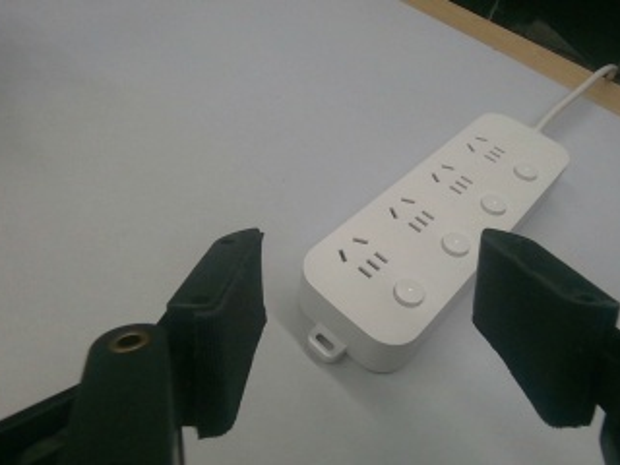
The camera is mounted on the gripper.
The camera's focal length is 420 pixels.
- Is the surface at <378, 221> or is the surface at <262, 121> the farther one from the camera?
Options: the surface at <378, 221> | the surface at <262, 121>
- the surface at <262, 121>
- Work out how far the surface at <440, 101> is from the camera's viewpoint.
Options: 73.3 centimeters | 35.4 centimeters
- 35.4 centimeters
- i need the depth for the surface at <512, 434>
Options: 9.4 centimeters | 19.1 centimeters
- 19.1 centimeters
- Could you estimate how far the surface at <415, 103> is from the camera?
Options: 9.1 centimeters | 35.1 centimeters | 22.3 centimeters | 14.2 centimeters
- 35.1 centimeters
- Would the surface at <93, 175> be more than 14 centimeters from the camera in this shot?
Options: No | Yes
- Yes
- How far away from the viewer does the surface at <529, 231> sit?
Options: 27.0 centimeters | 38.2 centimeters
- 27.0 centimeters
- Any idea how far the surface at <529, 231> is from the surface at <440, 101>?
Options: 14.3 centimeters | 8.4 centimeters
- 14.3 centimeters
